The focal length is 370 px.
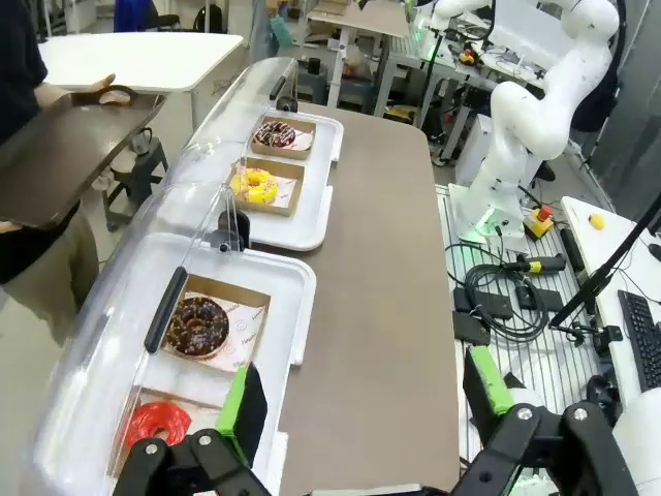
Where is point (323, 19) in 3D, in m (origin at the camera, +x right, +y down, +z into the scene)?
(-0.030, -1.264, 1.752)

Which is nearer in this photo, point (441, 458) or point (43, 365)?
point (441, 458)

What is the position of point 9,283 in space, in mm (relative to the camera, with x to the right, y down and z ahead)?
(-715, 68, 615)

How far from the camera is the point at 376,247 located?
0.689 meters

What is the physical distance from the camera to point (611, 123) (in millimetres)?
2748

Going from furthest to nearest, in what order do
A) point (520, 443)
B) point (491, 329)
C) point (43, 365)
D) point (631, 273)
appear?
point (43, 365)
point (631, 273)
point (491, 329)
point (520, 443)

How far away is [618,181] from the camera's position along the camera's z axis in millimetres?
2653

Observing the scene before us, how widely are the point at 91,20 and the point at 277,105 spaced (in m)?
5.069

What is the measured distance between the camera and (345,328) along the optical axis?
1.866 feet

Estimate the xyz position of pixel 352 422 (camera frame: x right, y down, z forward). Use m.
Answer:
(0.032, 0.229, 0.474)

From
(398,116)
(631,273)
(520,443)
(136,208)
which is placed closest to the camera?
(520,443)

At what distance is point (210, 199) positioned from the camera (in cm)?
43.5

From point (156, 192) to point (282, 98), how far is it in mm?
526

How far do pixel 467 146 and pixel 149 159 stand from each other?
6.160 ft

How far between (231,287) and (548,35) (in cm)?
247.0

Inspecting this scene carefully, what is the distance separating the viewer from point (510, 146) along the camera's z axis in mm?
822

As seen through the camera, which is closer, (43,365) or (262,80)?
(262,80)

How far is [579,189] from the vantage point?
9.376 ft

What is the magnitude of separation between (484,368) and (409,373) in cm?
43.5

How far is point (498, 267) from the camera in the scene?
892 mm

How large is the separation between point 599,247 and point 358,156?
2.618 ft

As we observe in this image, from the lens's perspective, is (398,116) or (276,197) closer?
(276,197)

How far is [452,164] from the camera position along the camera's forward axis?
8.515ft
